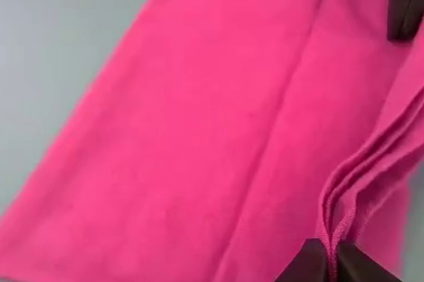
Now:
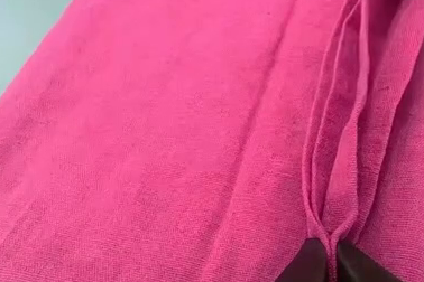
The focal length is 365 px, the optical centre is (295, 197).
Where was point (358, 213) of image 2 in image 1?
moved
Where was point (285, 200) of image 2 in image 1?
out of view
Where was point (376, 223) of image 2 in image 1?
out of view
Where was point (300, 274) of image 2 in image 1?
on the gripper
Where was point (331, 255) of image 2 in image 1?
on the gripper
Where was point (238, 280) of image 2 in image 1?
out of view
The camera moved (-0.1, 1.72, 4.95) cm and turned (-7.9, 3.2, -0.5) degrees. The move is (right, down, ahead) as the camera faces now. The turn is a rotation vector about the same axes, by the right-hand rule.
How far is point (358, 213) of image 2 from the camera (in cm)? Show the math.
Same point in image 1: it moved, so can't triangulate
Depth: about 11.1 cm
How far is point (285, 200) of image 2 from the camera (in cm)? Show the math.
Same point in image 1: out of view, so can't triangulate
Depth: about 12.0 cm
